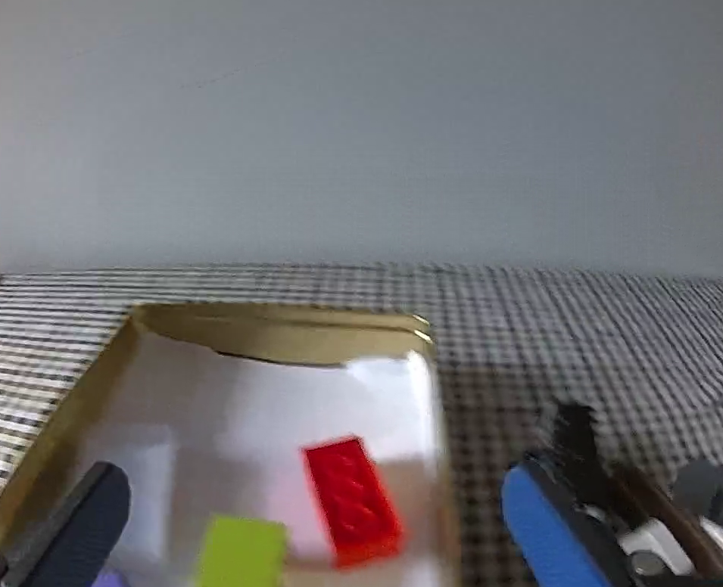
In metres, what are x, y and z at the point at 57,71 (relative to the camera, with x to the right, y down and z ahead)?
(-0.292, -0.231, 0.348)

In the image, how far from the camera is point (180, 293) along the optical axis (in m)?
0.39

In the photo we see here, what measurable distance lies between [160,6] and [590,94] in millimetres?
402

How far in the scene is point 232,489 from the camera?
0.689 feet

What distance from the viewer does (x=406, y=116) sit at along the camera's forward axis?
39.3cm

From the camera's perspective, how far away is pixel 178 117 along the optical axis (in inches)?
15.15

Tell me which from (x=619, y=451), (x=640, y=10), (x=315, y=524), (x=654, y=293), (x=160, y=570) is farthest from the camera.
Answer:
(x=654, y=293)

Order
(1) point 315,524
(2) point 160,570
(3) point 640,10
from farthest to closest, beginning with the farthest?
1. (3) point 640,10
2. (1) point 315,524
3. (2) point 160,570

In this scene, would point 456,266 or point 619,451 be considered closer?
point 619,451

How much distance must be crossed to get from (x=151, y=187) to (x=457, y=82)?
0.31 metres

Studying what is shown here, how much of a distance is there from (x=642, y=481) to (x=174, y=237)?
1.475 feet

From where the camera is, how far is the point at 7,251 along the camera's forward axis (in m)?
0.43

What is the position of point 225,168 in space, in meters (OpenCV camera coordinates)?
(-0.126, -0.120, 0.412)

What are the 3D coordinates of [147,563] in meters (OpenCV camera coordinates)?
(-0.092, 0.118, 0.161)

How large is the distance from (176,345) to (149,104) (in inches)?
9.59

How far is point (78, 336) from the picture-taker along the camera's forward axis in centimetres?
32.5

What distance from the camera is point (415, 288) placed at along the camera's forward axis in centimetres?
40.8

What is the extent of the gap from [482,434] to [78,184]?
442mm

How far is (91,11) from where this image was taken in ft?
1.06

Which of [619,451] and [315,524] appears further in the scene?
[619,451]

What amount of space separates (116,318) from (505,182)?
1.227 ft

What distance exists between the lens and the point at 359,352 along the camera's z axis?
291 mm

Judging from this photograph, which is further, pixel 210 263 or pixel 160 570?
pixel 210 263
